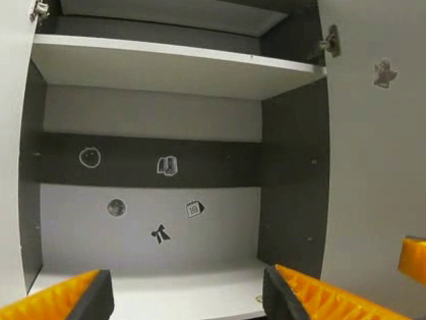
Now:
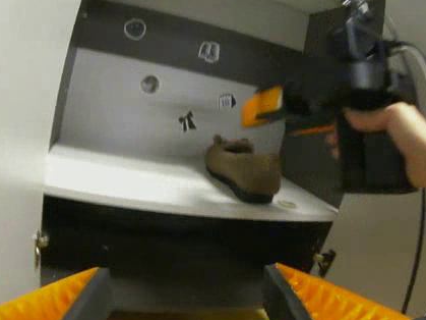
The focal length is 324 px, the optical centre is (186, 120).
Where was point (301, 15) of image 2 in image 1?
[253, 105]
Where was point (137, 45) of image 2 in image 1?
[96, 172]
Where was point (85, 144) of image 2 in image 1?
[69, 270]
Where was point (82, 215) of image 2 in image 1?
out of view
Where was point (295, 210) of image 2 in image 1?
hidden
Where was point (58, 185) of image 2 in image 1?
out of view
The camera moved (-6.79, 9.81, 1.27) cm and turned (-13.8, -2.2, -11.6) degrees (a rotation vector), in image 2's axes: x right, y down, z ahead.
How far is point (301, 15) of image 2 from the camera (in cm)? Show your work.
In image 1: (253, 105)
Lens distortion: too large to triangulate
Depth by eye ≈ 69.5 cm
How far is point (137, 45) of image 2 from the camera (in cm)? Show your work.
In image 1: (96, 172)
Lens distortion: too large to triangulate
Depth by eye ≈ 64.5 cm
